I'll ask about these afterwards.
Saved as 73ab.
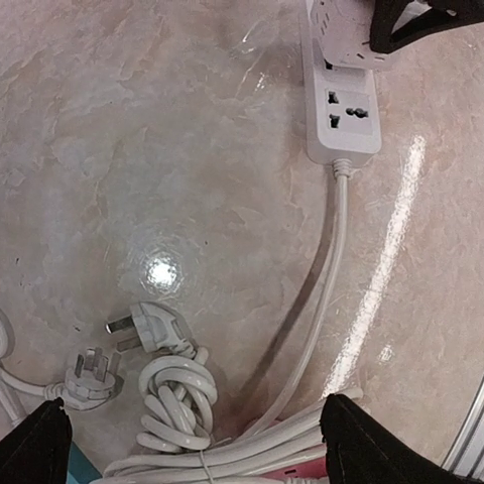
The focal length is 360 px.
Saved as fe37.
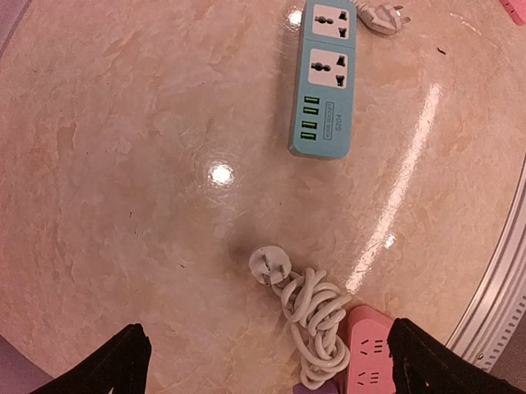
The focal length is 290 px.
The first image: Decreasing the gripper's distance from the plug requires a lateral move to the left.
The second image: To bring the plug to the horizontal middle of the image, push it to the left.
